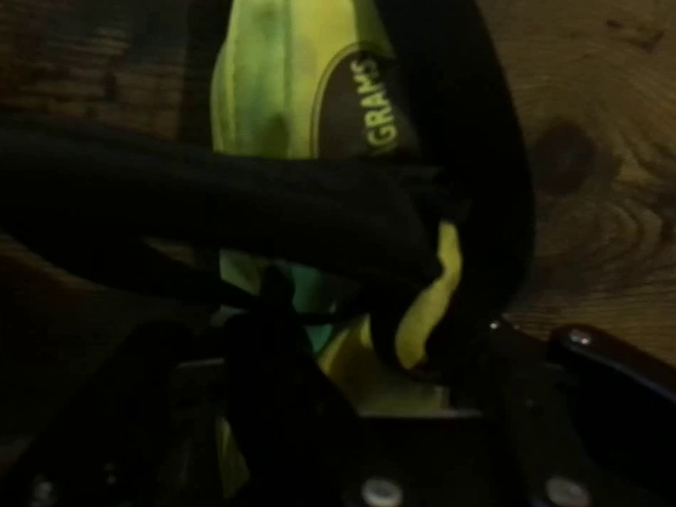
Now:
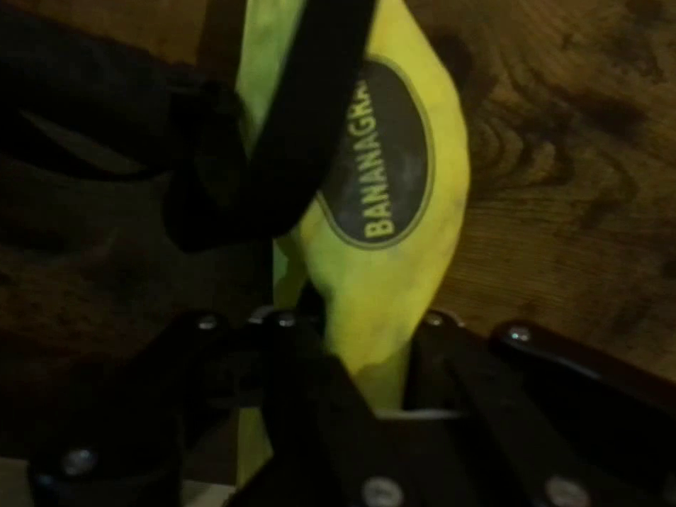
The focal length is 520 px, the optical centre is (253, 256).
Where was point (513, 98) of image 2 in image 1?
[642, 176]
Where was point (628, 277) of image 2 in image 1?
out of view
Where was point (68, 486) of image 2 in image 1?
on the gripper
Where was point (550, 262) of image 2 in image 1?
out of view
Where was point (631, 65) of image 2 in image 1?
out of view
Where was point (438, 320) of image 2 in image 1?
on the gripper
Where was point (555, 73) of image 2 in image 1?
out of view
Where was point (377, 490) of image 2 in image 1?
on the gripper
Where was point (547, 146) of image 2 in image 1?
out of view
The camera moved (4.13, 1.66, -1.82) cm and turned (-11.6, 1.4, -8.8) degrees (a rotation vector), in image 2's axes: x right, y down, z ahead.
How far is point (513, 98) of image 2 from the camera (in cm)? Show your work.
Match in image 1: (642, 176)
Lens distortion: small
With the camera's turn undone = (642, 176) rotated by (11.6, -1.4, 8.8) degrees = (654, 129)
Shift in x = 654 - 513 = 141 px
Pixels from centre = 654 - 253 = 401 px
Depth = (focal length * move right - pixels from centre * move ahead) / shift = (520 * 4.13 - 401 * (-1.82)) / 141 = (2147.6 - (-729.82)) / 141 = 2877.42 / 141 = 20.4 cm
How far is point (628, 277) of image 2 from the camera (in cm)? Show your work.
Match in image 1: out of view, so can't triangulate
Depth: about 24.5 cm
